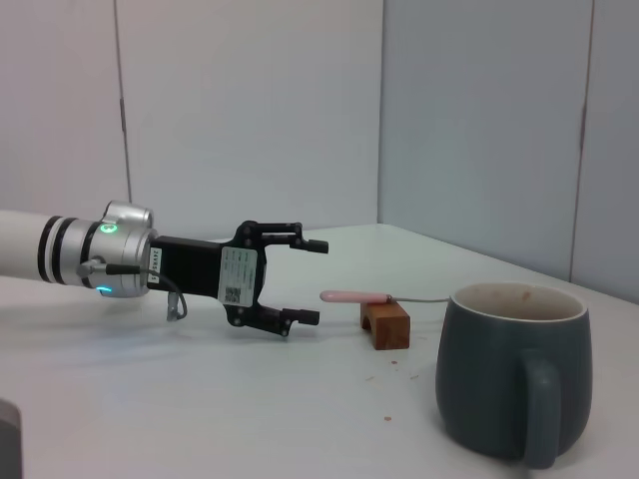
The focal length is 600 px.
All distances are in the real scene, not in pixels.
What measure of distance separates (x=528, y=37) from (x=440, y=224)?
0.29 m

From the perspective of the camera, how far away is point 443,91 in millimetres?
865

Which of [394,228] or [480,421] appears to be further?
[394,228]

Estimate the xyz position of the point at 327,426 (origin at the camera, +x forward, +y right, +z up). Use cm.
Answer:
(39.2, 0.1, -12.0)

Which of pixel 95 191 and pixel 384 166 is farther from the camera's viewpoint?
pixel 384 166

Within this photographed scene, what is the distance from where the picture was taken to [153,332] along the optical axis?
550mm

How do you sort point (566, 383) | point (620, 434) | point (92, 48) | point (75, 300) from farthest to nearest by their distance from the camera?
point (92, 48) → point (75, 300) → point (620, 434) → point (566, 383)

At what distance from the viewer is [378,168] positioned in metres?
1.03

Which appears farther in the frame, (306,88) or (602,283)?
(306,88)

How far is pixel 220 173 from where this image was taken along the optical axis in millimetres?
926

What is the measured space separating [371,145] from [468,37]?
25.9 cm

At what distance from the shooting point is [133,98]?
856 mm

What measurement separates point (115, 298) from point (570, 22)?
57.5 centimetres

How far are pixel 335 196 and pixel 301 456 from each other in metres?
0.68

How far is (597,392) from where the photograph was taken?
439mm

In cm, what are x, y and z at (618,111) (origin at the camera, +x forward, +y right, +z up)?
(62.8, 30.0, 13.3)

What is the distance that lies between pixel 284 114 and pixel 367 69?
15.9cm

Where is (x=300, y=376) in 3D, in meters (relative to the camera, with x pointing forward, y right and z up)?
(0.461, -0.020, -0.104)

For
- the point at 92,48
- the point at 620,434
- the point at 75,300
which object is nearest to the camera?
the point at 620,434

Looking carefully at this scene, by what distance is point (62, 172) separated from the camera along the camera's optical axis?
2.764 ft

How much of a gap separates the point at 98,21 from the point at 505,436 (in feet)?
2.44

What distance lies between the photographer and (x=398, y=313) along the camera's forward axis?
50.9cm

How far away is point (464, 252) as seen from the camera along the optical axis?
847mm
